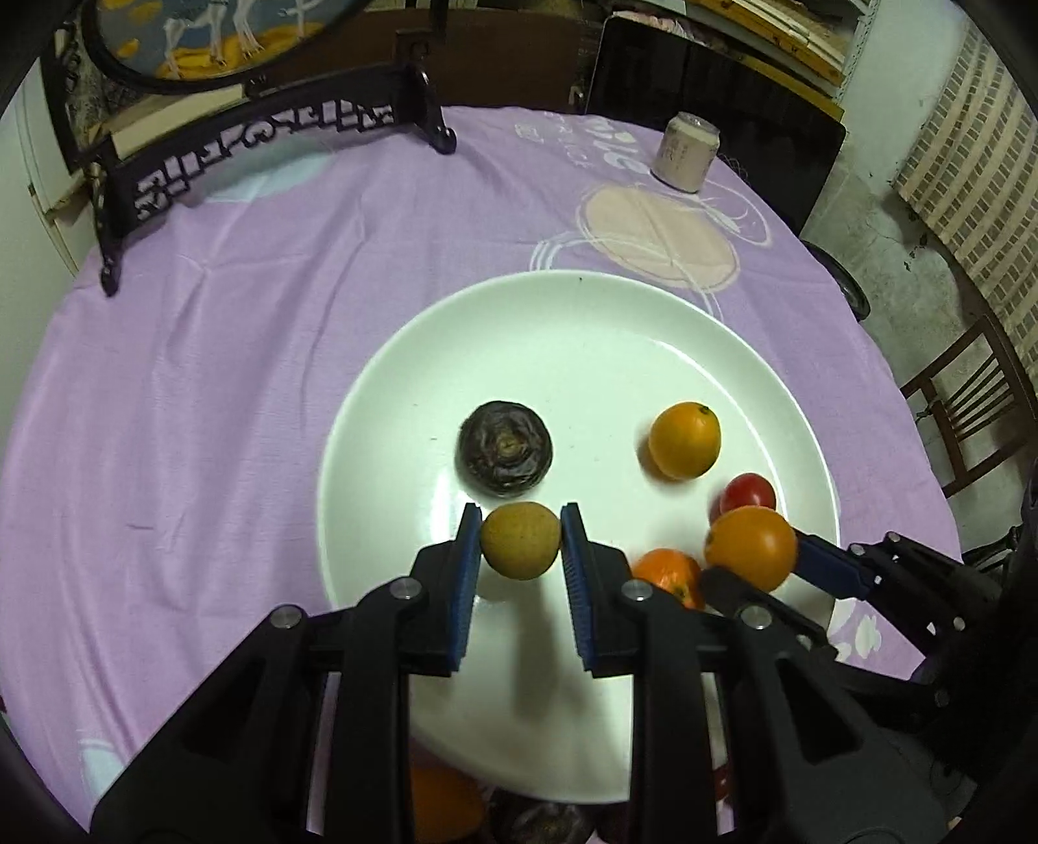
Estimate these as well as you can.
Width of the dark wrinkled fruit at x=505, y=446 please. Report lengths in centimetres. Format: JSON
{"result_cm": 4.0}

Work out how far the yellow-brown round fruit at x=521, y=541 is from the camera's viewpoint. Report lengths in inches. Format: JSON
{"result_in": 4.2}

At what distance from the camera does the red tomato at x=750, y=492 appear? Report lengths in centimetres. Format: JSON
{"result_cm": 16.5}

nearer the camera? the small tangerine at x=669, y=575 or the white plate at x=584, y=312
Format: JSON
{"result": "small tangerine"}

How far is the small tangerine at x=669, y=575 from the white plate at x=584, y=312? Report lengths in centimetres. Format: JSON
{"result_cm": 14.6}

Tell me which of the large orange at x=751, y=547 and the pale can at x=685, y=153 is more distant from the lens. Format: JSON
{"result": "pale can"}

